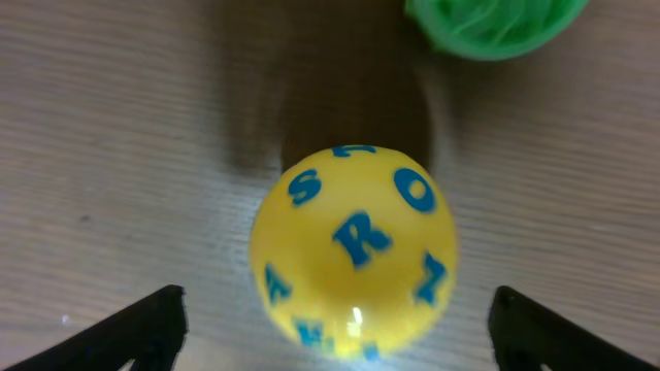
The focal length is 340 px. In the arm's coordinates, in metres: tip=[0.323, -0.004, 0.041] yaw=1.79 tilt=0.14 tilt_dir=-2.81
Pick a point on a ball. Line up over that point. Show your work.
Ball: pixel (354, 250)
Going straight down, the gripper lands at: (329, 304)
Error right in the picture: about 0.006 m
Error up in the picture: about 0.022 m
Picture right, in the arm's axes = (cos(yaw), sin(yaw)) = (cos(1.79), sin(1.79)) = (-0.217, 0.976)
Picture up, in the arm's axes = (-sin(yaw), cos(yaw)) = (-0.976, -0.217)
Move = error right * picture right + error up * picture up = 0.006 * (-0.217, 0.976) + 0.022 * (-0.976, -0.217) = (-0.023, 0.001) m
Goal = tip + move = (0.323, -0.004) + (-0.023, 0.001) = (0.300, -0.003) m
Distance to move = sqrt((-0.023)^2 + 0.001^2) = 0.023 m
Lined up before the move (within 0.02 m)? 0.023 >= 0.02, so no
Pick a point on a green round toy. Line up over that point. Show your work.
Green round toy: pixel (487, 30)
Going straight down, the gripper lands at: (329, 304)
Error right in the picture: about 0.044 m
Error up in the picture: about 0.074 m
Picture right, in the arm's axes = (cos(yaw), sin(yaw)) = (cos(1.79), sin(1.79)) = (-0.217, 0.976)
Picture up, in the arm's axes = (-sin(yaw), cos(yaw)) = (-0.976, -0.217)
Move = error right * picture right + error up * picture up = 0.044 * (-0.217, 0.976) + 0.074 * (-0.976, -0.217) = (-0.082, 0.027) m
Goal = tip + move = (0.323, -0.004) + (-0.082, 0.027) = (0.241, 0.023) m
Distance to move = sqrt((-0.082)^2 + 0.027^2) = 0.086 m
Lined up before the move (within 0.02 m)? 0.086 >= 0.02, so no
